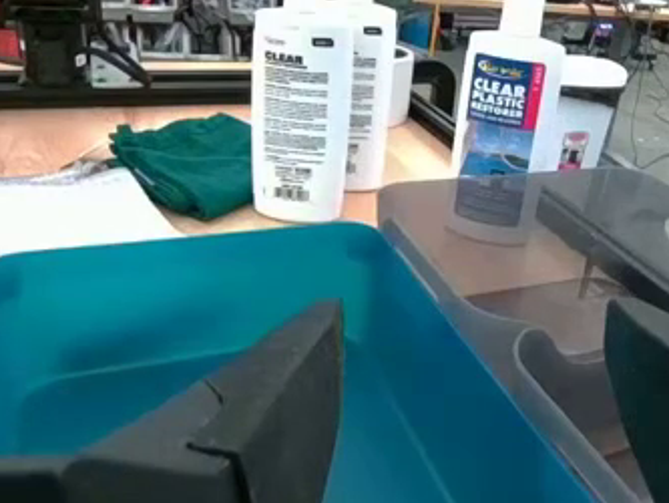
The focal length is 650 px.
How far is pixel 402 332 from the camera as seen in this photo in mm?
307

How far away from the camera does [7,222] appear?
1.444ft

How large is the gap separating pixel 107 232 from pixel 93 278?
13.4cm

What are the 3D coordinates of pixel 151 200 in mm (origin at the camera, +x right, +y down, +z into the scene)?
(-134, -39, 504)

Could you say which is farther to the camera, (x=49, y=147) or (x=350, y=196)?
(x=49, y=147)

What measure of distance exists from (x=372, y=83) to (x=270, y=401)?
461 millimetres

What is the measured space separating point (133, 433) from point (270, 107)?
396 mm

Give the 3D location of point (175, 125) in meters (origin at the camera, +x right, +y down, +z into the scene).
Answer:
(-0.135, -0.110, 0.579)

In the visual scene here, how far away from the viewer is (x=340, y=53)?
1.378 feet

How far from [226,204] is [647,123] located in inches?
151.84

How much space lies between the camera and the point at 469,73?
43.5 cm

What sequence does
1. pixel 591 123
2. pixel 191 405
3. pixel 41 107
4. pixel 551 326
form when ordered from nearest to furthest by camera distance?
pixel 191 405 < pixel 551 326 < pixel 41 107 < pixel 591 123

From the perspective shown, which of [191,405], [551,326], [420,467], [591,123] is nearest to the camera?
[191,405]

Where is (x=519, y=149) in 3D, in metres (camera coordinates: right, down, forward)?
(0.130, -0.071, 0.440)

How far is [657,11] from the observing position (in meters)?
2.467

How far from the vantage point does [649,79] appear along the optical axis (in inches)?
181.45

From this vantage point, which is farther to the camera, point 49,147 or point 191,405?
point 49,147

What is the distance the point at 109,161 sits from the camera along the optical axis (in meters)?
0.522

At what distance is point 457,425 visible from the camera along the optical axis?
0.259m

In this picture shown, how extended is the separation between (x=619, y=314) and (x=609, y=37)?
10.660 ft

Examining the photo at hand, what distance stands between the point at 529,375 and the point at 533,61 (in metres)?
0.258

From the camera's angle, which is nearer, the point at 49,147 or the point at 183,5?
the point at 49,147

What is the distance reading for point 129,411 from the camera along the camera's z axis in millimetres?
313
